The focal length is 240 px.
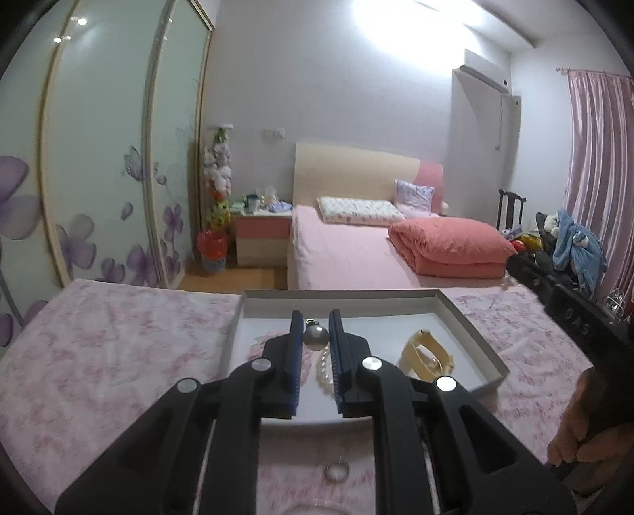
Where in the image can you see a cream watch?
[426,355]

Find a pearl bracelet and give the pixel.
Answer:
(325, 367)

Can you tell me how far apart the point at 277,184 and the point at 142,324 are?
1.964 meters

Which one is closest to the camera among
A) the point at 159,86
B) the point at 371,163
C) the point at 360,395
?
the point at 360,395

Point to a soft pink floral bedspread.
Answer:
(103, 349)

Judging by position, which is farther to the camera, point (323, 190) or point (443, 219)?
point (323, 190)

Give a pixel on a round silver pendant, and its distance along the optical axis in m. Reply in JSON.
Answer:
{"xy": [315, 336], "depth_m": 0.118}

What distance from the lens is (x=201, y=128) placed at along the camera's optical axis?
177.7cm

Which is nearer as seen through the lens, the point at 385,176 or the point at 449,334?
the point at 449,334

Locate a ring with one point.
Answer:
[337, 472]

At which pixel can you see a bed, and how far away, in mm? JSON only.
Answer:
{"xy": [349, 250], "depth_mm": 1377}

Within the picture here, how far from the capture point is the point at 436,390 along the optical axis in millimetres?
63

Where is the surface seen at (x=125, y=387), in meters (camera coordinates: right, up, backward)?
(-0.218, -0.148, -0.183)

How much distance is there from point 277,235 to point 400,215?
0.991 m

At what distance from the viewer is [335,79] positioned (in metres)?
1.751

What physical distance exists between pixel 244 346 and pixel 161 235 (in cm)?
146.9

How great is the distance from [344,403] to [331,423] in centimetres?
14.0

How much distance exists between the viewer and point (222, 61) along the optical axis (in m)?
1.537

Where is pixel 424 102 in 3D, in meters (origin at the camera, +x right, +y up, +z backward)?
(1.083, 1.562, -1.888)

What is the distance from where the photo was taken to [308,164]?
1993 millimetres

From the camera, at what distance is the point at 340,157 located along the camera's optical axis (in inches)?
78.70

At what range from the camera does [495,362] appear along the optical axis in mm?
233

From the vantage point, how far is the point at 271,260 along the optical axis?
2009 millimetres
